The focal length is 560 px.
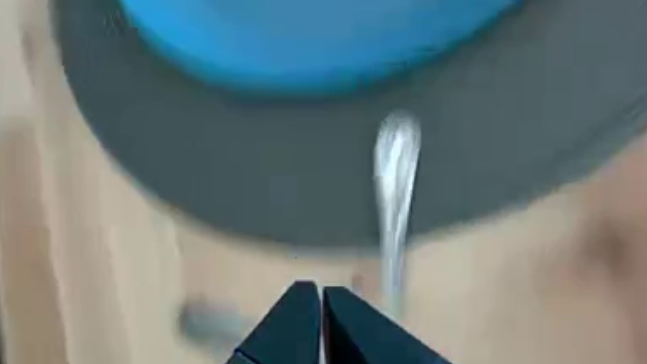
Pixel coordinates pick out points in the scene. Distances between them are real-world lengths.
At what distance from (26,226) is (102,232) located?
59 mm

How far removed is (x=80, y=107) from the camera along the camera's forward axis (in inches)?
11.69

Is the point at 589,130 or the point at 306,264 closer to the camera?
the point at 589,130

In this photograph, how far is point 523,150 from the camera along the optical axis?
0.714 feet

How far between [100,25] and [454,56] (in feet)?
0.630

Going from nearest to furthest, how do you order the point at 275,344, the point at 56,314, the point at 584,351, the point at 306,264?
1. the point at 275,344
2. the point at 584,351
3. the point at 306,264
4. the point at 56,314

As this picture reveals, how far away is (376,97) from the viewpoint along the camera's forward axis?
23.9 cm

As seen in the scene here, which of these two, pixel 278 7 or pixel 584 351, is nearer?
pixel 584 351

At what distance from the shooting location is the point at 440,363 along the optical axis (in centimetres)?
7.3

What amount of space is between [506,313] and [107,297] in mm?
196

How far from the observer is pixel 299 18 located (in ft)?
0.839

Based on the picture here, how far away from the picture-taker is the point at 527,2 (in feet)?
0.725

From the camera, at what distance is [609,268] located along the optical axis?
0.680 ft

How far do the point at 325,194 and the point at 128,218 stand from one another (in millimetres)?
114

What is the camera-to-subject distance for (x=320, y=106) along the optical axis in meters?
0.247

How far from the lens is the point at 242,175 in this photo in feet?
0.829

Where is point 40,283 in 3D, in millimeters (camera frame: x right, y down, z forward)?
(-162, 58, 303)

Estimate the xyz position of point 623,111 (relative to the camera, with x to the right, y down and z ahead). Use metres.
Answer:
(0.105, -0.025, 0.209)

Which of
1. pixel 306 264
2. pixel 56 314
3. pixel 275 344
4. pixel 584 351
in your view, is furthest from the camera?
pixel 56 314

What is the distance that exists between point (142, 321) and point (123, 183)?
73mm

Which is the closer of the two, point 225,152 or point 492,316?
point 492,316

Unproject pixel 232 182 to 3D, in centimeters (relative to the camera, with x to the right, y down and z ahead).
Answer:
(-4.2, 0.0, 25.5)

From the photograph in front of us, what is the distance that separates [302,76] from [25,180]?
19.0 cm
